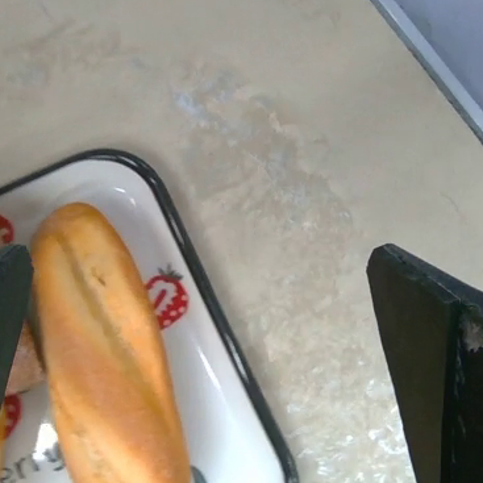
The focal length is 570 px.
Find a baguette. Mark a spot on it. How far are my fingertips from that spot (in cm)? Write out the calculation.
Where the fingertips would meet: pixel (199, 256), depth: about 15.0 cm
Baguette: pixel (104, 361), depth: about 29.7 cm
Ahead = object depth - fingertip depth = 29.7 - 15.0 = 14.7 cm
Right of the fingertips: about -5.1 cm
Down from the fingertips: about 7.0 cm
Distance = sqrt(ahead^2 + right^2 + down^2) = sqrt(14.7^2 + (-5.1)^2 + 7.0^2) = 17.1 cm
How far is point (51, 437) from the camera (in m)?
0.338
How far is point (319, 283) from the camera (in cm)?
37.0
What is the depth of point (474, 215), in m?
0.383
